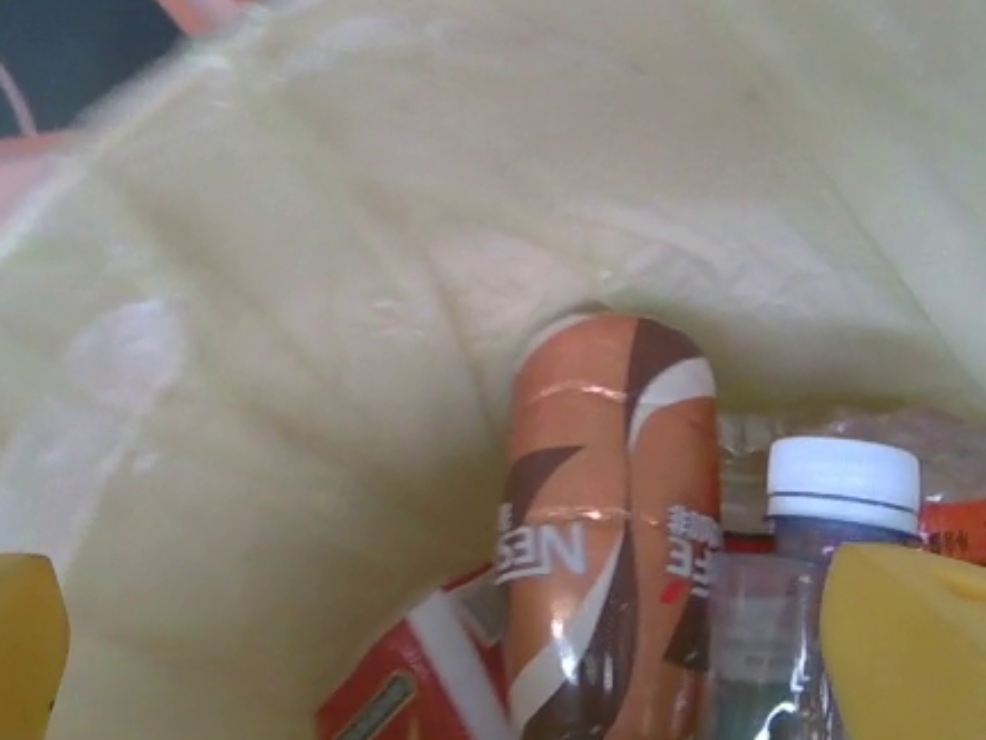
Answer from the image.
The width of the white cap is 1.8 centimeters.
The distance from the white cap at <864, 483> to the big round cream-white bin at <809, 103> is 8.6 centimeters.
